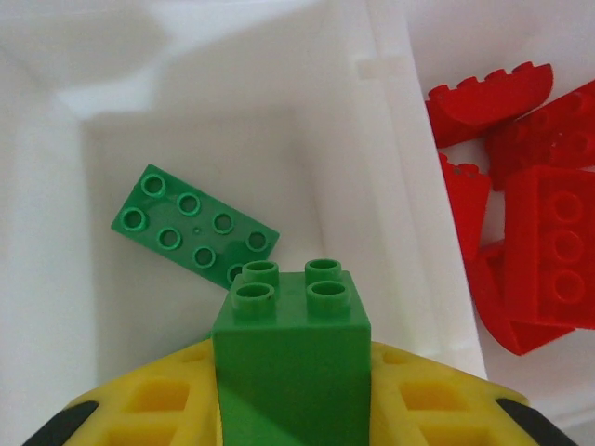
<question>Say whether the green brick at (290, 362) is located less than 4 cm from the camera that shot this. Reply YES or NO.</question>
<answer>NO.</answer>
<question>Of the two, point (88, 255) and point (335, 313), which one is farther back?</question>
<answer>Point (88, 255).</answer>
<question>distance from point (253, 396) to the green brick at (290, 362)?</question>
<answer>1.0 cm.</answer>
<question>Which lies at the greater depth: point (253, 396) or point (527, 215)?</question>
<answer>Point (527, 215).</answer>
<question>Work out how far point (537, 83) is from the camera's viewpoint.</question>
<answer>16.1 cm.</answer>
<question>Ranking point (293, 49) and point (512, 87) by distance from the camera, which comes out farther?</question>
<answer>Point (512, 87).</answer>
